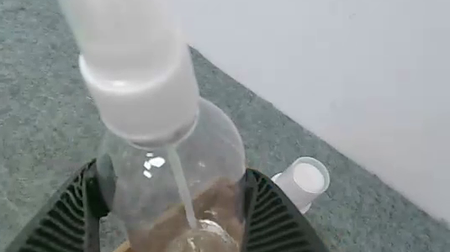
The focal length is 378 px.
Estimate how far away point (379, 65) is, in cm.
33.5
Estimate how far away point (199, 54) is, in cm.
45.0
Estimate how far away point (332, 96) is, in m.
0.375
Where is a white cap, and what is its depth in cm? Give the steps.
Position in the image: (301, 179)
Edge pixels: (291, 165), (319, 195)
Size in pixels = sqrt((319 - 291)^2 + (195 - 165)^2) = 41 px
Physical size: about 1.8 cm
Distance from the camera = focal length * physical size / size in pixels = 378 * 1.8 / 41 = 16.6 cm
